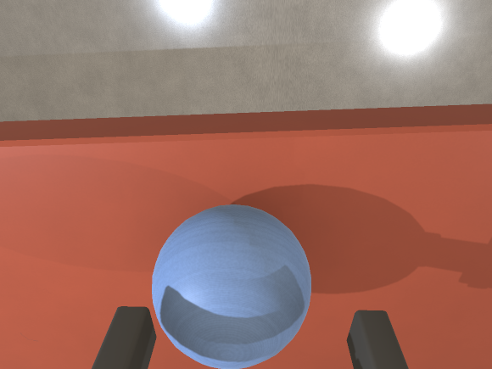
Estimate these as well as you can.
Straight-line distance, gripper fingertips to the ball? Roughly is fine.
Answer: about 15 mm
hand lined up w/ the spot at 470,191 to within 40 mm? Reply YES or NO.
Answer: NO
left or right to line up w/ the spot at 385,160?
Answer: right
